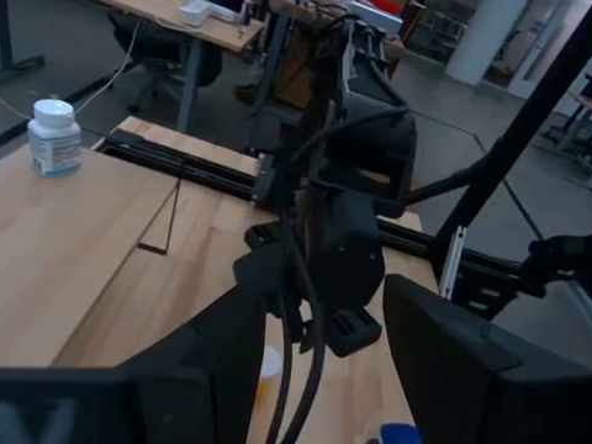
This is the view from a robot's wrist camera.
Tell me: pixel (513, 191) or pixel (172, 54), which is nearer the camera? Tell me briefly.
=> Pixel (513, 191) and pixel (172, 54) differ in depth, and the closer of them is pixel (172, 54).
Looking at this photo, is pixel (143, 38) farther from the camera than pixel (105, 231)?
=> yes
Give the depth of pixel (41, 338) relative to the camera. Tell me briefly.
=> Pixel (41, 338) sits 329 mm from the camera.
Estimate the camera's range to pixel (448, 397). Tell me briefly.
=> The distance between the lens and pixel (448, 397) is 72 mm.
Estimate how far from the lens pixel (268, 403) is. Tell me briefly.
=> Pixel (268, 403) is at a depth of 509 mm.
